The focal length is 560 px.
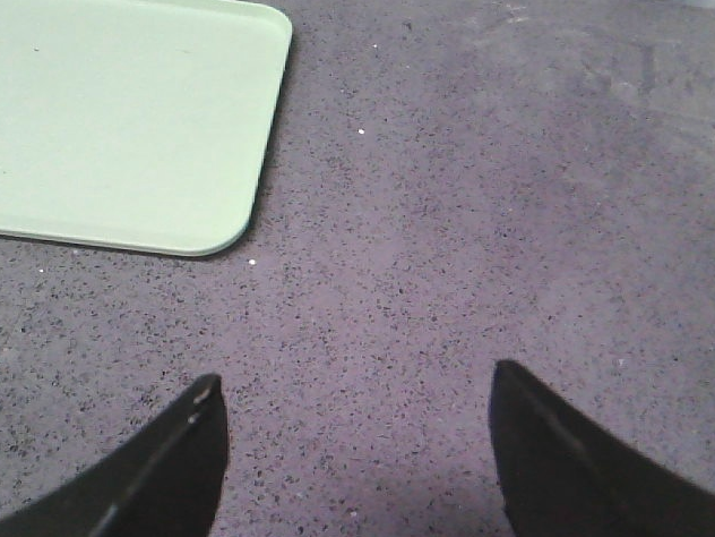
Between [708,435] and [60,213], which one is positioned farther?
[60,213]

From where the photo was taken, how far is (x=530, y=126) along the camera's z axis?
1.478 feet

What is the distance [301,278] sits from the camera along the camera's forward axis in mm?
348

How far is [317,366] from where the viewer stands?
0.32 meters

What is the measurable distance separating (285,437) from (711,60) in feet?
1.72

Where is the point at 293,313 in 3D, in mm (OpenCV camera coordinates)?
(-38, 27, 334)

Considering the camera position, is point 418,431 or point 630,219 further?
point 630,219

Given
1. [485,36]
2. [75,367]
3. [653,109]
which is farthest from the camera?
[485,36]

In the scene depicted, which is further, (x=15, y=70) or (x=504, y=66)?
(x=504, y=66)

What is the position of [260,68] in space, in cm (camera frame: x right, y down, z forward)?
(-7.9, -16.3, 45.2)

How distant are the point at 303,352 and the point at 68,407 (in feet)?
0.41

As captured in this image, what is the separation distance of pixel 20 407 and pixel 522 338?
0.915ft

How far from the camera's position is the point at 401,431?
0.30m

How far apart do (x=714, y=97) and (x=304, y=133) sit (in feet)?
1.20

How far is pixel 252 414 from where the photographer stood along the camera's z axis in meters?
0.30

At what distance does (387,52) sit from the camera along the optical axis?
19.08 inches

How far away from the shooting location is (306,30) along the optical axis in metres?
0.49

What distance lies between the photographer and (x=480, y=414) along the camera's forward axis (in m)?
0.31

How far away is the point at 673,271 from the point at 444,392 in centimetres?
19.0

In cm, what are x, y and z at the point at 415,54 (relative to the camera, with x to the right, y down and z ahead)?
(5.1, -18.7, 48.8)

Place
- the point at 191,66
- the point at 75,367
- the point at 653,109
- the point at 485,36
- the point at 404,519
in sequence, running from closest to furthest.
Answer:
the point at 404,519 → the point at 75,367 → the point at 191,66 → the point at 653,109 → the point at 485,36

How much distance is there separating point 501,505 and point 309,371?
12.1 centimetres

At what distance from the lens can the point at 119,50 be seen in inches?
17.56
